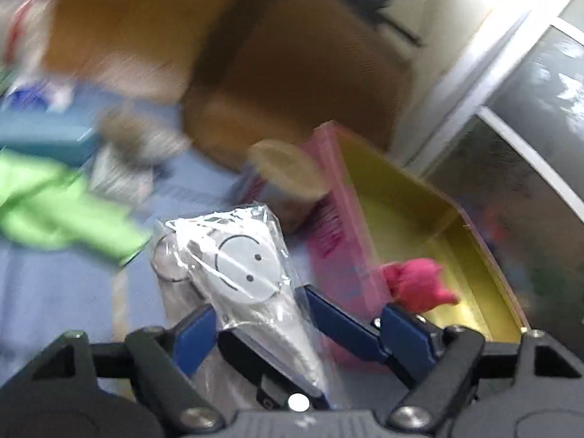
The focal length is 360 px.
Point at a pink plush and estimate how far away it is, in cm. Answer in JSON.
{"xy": [413, 281], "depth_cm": 36.7}
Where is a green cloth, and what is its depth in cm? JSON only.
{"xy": [39, 202], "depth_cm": 18.5}
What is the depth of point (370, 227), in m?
0.486
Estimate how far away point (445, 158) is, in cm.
71.7
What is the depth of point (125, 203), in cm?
25.2
